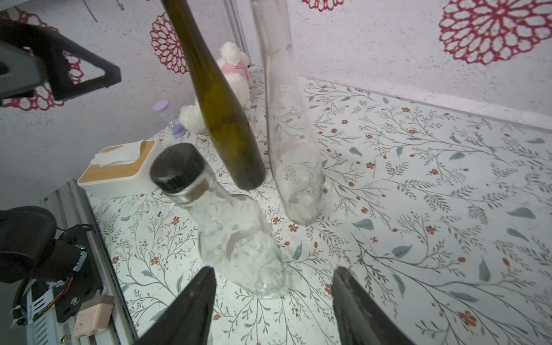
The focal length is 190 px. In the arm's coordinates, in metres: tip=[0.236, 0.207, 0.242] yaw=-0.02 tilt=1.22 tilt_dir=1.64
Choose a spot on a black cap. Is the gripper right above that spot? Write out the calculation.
Black cap: pixel (177, 167)
Spot straight below the gripper: (313, 330)
Error right in the picture ~ -0.045 m
Error up in the picture ~ 0.043 m
Picture right, in the arm's axes = (cos(yaw), sin(yaw)) = (cos(-0.02), sin(-0.02)) = (1.000, -0.020)
Picture up, in the arm's axes = (-sin(yaw), cos(yaw)) = (0.020, 1.000)
Move = error right * picture right + error up * picture up = -0.045 * (1.000, -0.020) + 0.043 * (0.020, 1.000) = (-0.044, 0.044) m
New position = tip + move = (0.236, 0.207) + (-0.044, 0.044) = (0.192, 0.251) m
Distance to move = sqrt((-0.044)**2 + 0.044**2) = 0.062 m
Lined up (within 0.02 m)? 0.062 >= 0.02, so no
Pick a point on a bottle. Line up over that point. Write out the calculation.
Bottle: pixel (225, 118)
Spot straight below the gripper: (313, 330)
Error right in the picture ~ -0.094 m
Error up in the picture ~ 0.234 m
Picture right, in the arm's axes = (cos(yaw), sin(yaw)) = (cos(-0.02), sin(-0.02)) = (1.000, -0.020)
Picture up, in the arm's axes = (-sin(yaw), cos(yaw)) = (0.020, 1.000)
Move = error right * picture right + error up * picture up = -0.094 * (1.000, -0.020) + 0.234 * (0.020, 1.000) = (-0.089, 0.236) m
New position = tip + move = (0.236, 0.207) + (-0.089, 0.236) = (0.147, 0.443) m
Distance to move = sqrt((-0.089)**2 + 0.236**2) = 0.252 m
Lined up before moving (within 0.02 m)? 0.252 >= 0.02, so no
